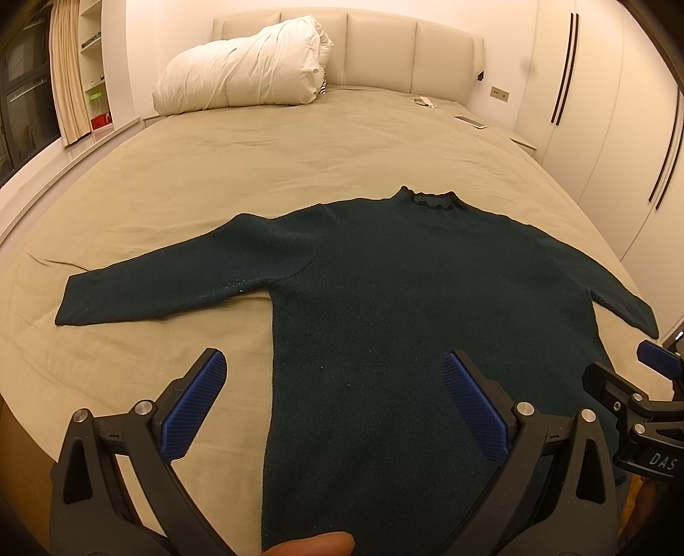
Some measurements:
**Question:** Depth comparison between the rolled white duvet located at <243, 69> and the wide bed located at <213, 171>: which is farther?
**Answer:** The rolled white duvet.

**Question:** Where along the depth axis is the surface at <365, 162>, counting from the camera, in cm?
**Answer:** 57.4 cm.

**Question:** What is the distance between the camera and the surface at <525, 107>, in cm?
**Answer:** 135.9 cm.

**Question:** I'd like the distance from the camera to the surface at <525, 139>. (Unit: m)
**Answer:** 1.431 m.

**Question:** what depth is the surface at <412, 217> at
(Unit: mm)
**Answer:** 400 mm.

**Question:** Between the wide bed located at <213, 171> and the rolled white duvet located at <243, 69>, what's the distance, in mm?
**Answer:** 731 mm.

